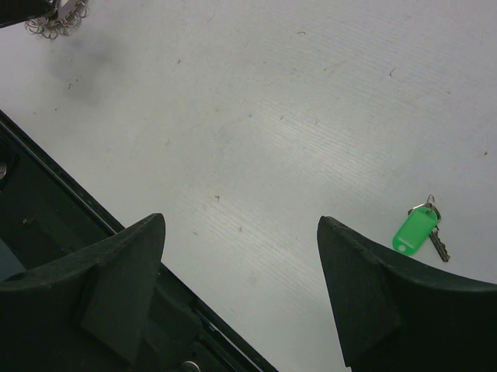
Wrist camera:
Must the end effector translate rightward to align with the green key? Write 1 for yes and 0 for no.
1

